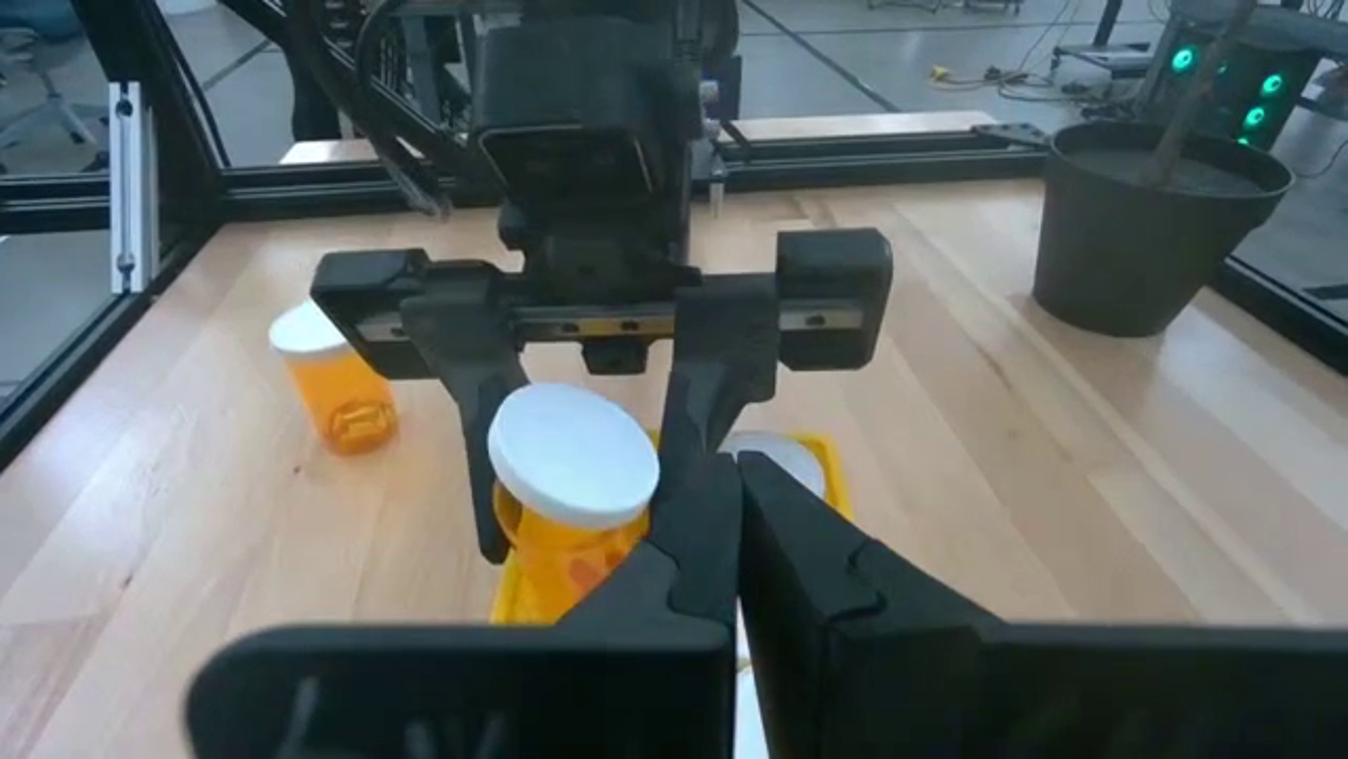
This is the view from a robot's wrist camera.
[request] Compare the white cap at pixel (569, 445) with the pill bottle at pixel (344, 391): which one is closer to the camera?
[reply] The white cap
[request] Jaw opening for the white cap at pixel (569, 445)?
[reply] 4.5 centimeters
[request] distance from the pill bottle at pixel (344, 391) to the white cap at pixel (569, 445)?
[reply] 18.5 centimeters
